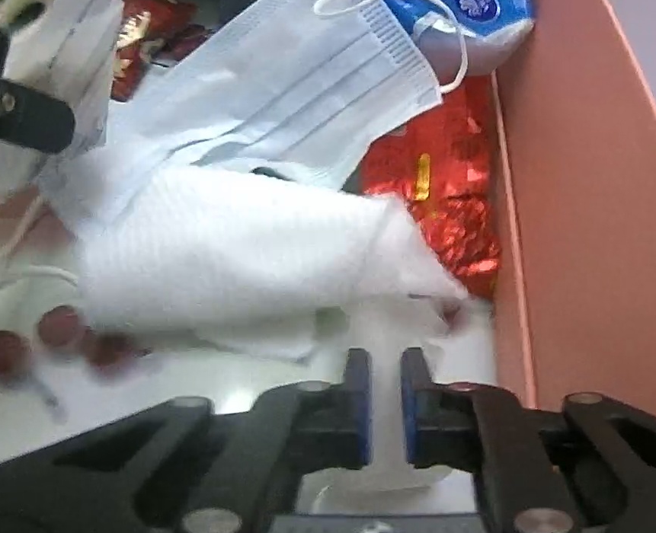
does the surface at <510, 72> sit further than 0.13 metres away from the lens yes
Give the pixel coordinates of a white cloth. <248, 256>
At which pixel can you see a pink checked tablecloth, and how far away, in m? not visible
